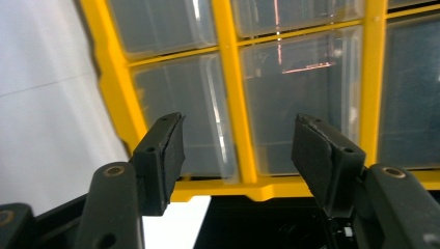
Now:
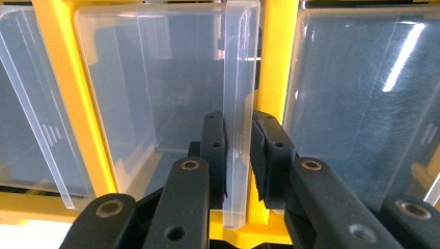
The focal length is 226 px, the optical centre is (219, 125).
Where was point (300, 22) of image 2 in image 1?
[386, 32]
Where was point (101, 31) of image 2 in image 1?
[256, 60]
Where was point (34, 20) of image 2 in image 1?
[220, 60]
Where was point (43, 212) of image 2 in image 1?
[204, 188]
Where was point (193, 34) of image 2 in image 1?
[317, 52]
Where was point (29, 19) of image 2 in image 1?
[217, 60]
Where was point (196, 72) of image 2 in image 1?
[318, 74]
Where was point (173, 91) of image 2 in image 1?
[302, 89]
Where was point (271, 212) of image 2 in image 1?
hidden
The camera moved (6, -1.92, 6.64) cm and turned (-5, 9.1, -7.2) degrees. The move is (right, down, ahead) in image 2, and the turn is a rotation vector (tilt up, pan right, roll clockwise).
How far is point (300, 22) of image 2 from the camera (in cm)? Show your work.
Match in image 1: (386, 32)
Lens distortion: small
Corrected for the turn = (386, 32) rotated by (5, -9.1, 7.2) degrees = (351, 37)
Parallax in x = 351 - 300 = 51 px
Pixels from centre = 351 - 219 = 132 px
Depth = (focal length * move right - pixels from centre * move ahead) / parallax = (226 * 6 - 132 * 6.64) / 51 = (1356 - 876.48) / 51 = 479.52 / 51 = 9.4 cm
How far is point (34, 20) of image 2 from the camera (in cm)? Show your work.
Match in image 1: (220, 60)
Lens distortion: small
Corrected for the turn = (220, 60) rotated by (5, -9.1, 7.2) degrees = (193, 36)
Parallax in x = 193 - 34 = 159 px
Pixels from centre = 193 - 219 = -26 px
Depth = (focal length * move right - pixels from centre * move ahead) / parallax = (226 * 6 - (-26) * 6.64) / 159 = (1356 - (-172.64)) / 159 = 1528.64 / 159 = 9.6 cm
